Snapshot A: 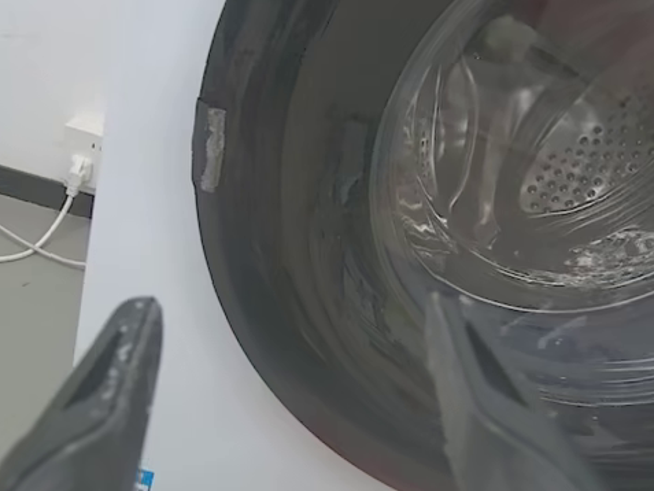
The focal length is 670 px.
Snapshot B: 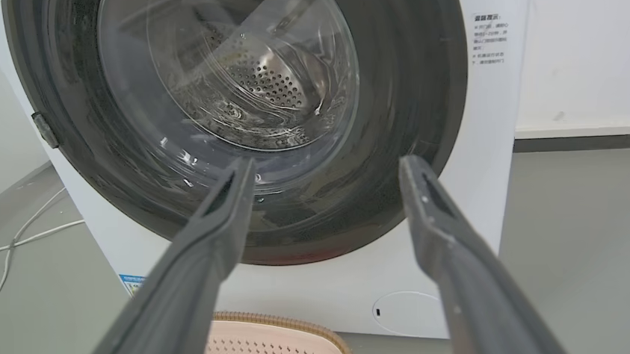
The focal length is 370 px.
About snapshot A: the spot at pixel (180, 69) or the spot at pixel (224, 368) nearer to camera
The spot at pixel (180, 69) is closest.
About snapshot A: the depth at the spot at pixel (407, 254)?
The depth is 453 mm.
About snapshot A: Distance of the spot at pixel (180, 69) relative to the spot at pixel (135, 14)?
The distance is about 37 mm.
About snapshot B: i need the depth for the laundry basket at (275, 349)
Its depth is about 566 mm.
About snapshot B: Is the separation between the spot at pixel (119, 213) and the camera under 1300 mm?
Yes.
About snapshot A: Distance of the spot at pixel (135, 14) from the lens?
It's 375 mm away.
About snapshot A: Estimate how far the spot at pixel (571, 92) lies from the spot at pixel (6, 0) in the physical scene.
892 mm or so.
